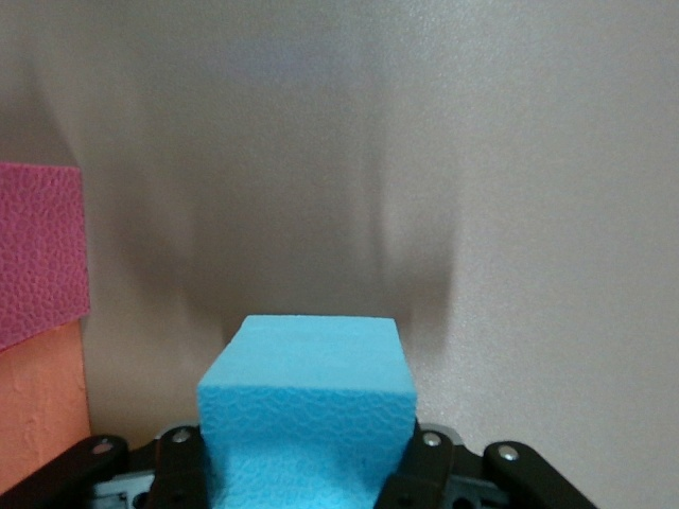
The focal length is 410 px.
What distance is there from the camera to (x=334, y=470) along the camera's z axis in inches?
4.44

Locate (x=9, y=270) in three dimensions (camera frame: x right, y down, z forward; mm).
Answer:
(-107, 4, 131)

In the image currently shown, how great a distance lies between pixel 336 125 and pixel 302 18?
0.130 feet

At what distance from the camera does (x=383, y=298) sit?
0.164 meters

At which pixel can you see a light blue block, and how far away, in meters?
(309, 398), 0.110 meters

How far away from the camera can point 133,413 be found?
17.7 centimetres

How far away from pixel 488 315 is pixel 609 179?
2.66 inches

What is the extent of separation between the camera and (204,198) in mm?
160

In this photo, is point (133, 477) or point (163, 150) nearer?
point (133, 477)

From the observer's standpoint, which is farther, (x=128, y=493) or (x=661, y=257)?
(x=661, y=257)

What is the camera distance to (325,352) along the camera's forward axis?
0.132 metres

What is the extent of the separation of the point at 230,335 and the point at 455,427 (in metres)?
0.102

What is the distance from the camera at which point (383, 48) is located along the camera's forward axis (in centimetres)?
14.8

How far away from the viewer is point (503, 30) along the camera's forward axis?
145 mm

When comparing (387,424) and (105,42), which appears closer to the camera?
(387,424)

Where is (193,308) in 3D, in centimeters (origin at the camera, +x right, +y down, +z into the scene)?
(-6.1, 2.0, 16.8)

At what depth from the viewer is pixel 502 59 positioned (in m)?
0.147

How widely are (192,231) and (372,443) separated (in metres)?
0.105

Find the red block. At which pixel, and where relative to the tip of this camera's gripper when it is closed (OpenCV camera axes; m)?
(37, 256), offset (-0.096, -0.063, -0.022)
